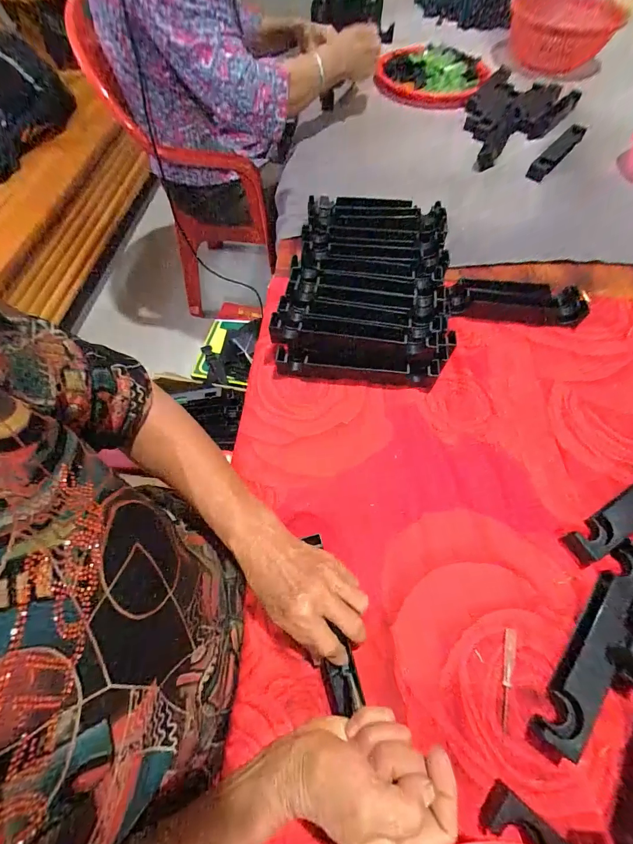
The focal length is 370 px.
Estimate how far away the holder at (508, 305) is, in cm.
50.6
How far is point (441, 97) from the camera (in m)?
0.811
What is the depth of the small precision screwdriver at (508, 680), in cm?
32.3
